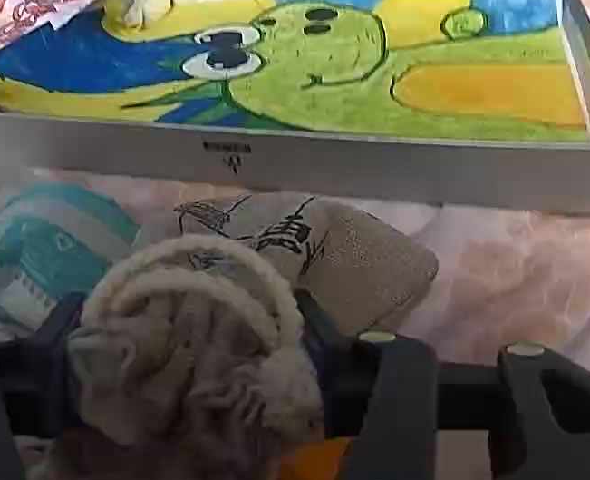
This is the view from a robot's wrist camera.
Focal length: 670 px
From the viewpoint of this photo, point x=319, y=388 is 0.108 metres away.
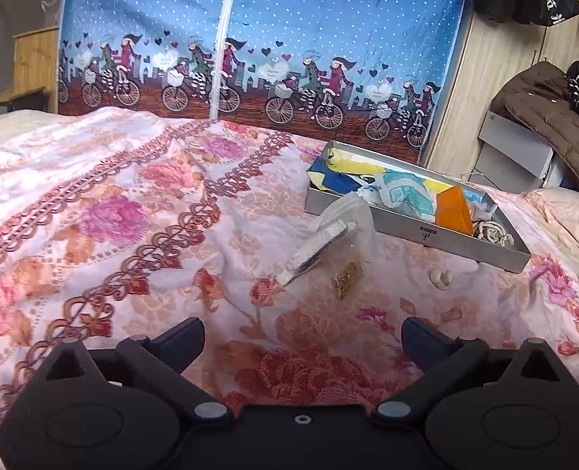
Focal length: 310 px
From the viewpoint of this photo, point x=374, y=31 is 0.908 metres away.
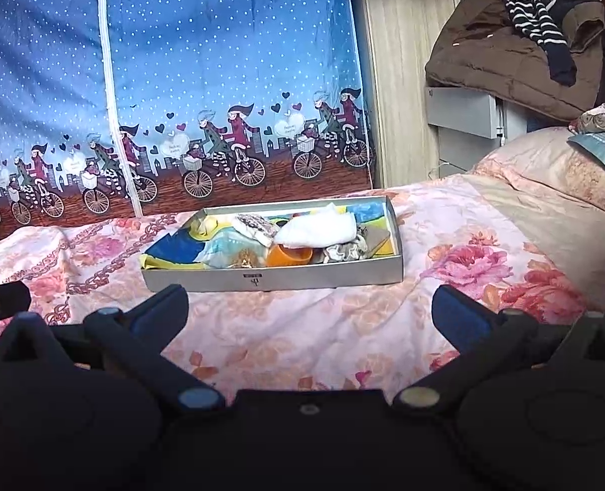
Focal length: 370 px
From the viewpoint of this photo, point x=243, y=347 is 0.394 metres away.
